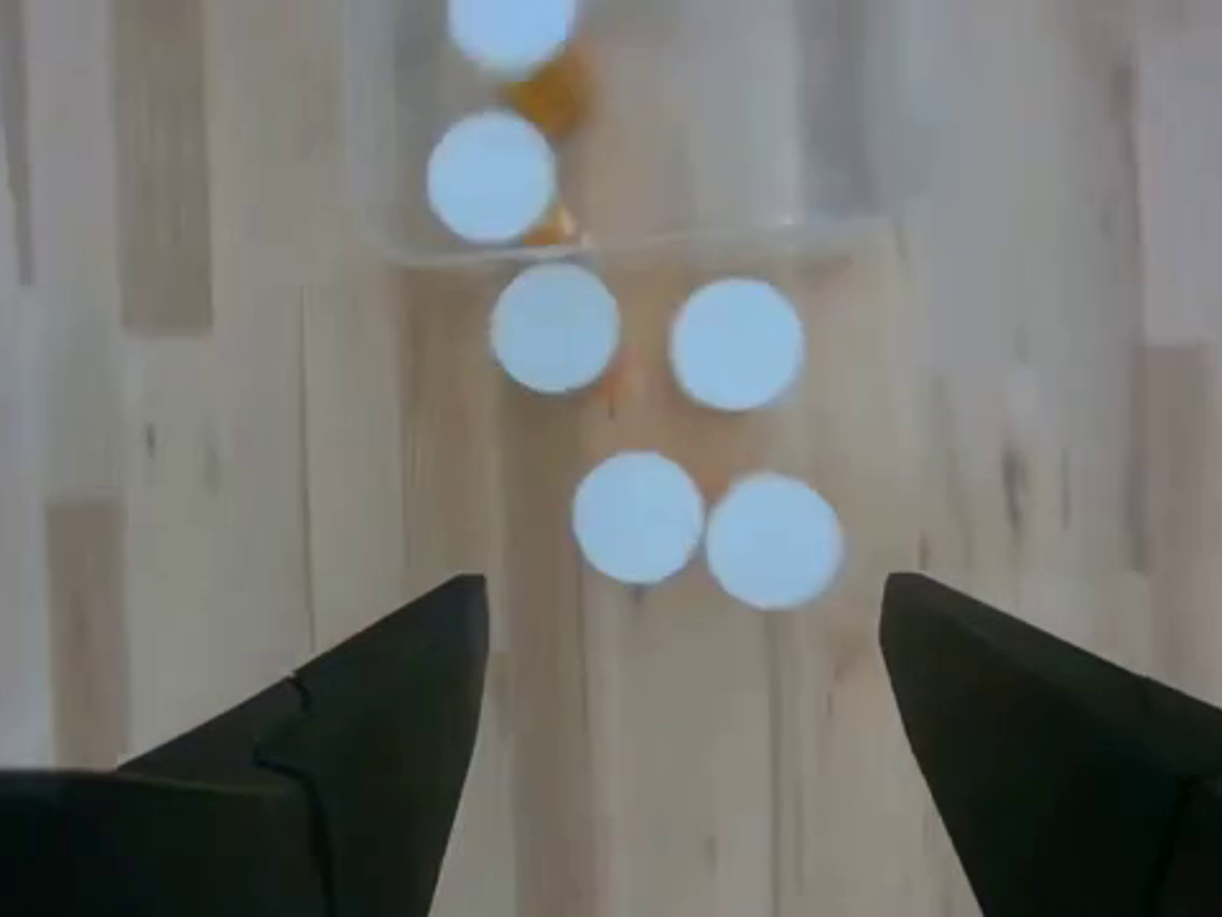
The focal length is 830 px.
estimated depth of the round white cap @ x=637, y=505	28.5cm
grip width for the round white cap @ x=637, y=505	4.4cm
